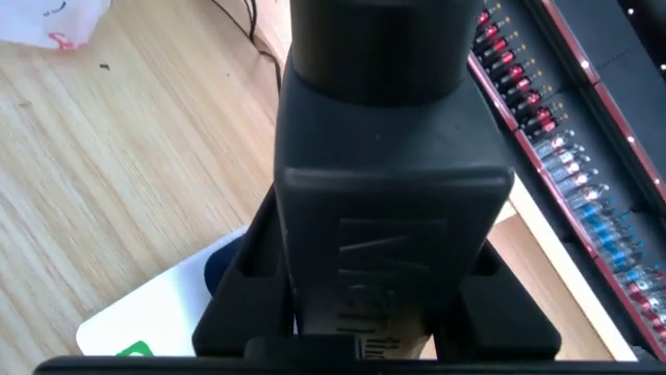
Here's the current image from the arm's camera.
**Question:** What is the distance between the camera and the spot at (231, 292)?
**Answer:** 7.5 cm

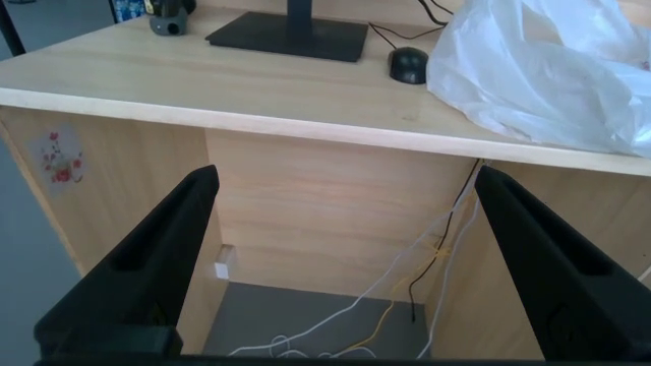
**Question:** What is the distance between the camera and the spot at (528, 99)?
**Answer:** 29.2 cm

